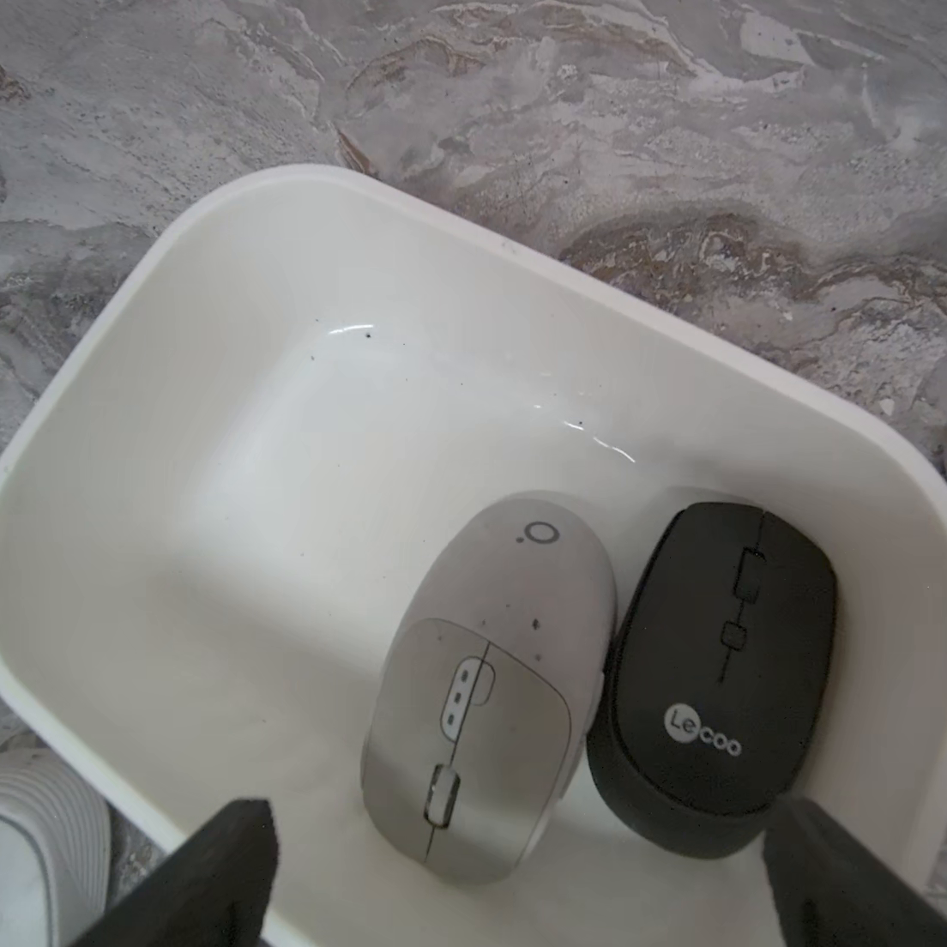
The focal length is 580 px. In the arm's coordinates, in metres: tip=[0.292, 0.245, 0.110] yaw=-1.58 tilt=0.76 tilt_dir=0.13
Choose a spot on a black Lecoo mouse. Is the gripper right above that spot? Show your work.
Black Lecoo mouse: pixel (715, 681)
Where the gripper would land: (559, 772)
Gap right in the picture ≈ 0.044 m
Gap up in the picture ≈ 0.022 m
Picture right, in the arm's axes = (cos(yaw), sin(yaw)) = (cos(-1.58), sin(-1.58)) = (-0.009, -1.000)
Picture up, in the arm's axes = (-sin(yaw), cos(yaw)) = (1.000, -0.009)
Move = gap right × picture right + gap up × picture up = 0.044 × (-0.009, -1.000) + 0.022 × (1.000, -0.009) = (0.022, -0.044) m
Goal = tip + move = (0.292, 0.245) + (0.022, -0.044) = (0.314, 0.201) m
Length of the move = √(0.022² + (-0.044)²) = 0.049 m
Lined up (within 0.02 m)? 0.049 ≥ 0.02, so no
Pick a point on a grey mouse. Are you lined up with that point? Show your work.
Grey mouse: pixel (491, 689)
Where the gripper would land: (559, 772)
Gap right in the picture ≈ -0.018 m
Gap up in the picture ≈ 0.020 m
Picture right, in the arm's axes = (cos(yaw), sin(yaw)) = (cos(-1.58), sin(-1.58)) = (-0.009, -1.000)
Picture up, in the arm's axes = (-sin(yaw), cos(yaw)) = (1.000, -0.009)
Move = gap right × picture right + gap up × picture up = -0.018 × (-0.009, -1.000) + 0.020 × (1.000, -0.009) = (0.020, 0.018) m
Goal = tip + move = (0.292, 0.245) + (0.020, 0.018) = (0.312, 0.263) m
Length of the move = √(0.020² + 0.018²) = 0.027 m
Lined up (within 0.02 m)? 0.027 ≥ 0.02, so no
